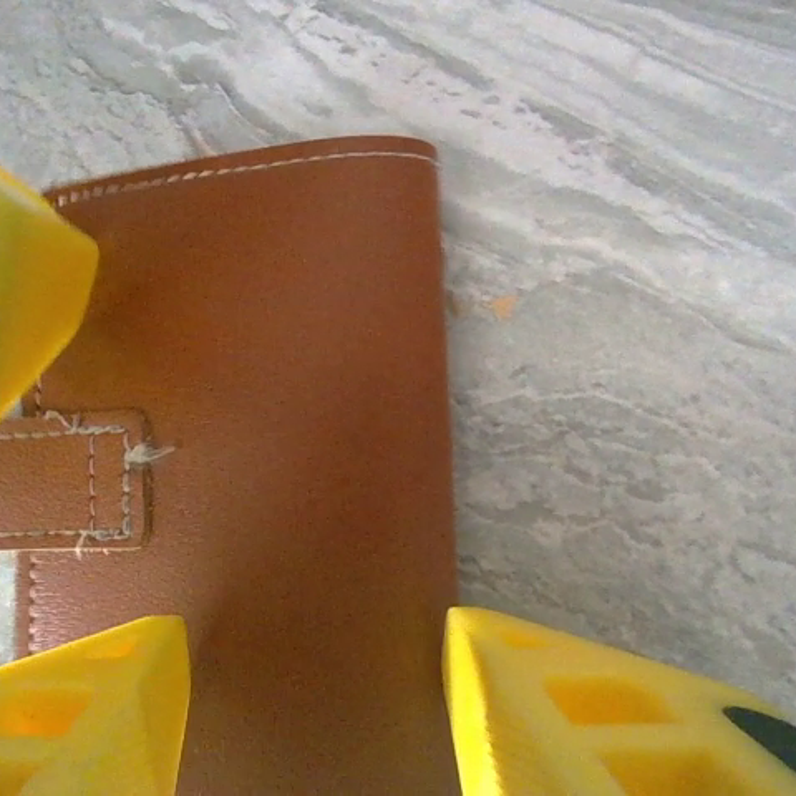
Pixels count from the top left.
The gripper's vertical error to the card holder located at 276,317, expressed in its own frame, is 3.9 cm up.
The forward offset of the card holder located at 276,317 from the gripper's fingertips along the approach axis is 3.0 cm.
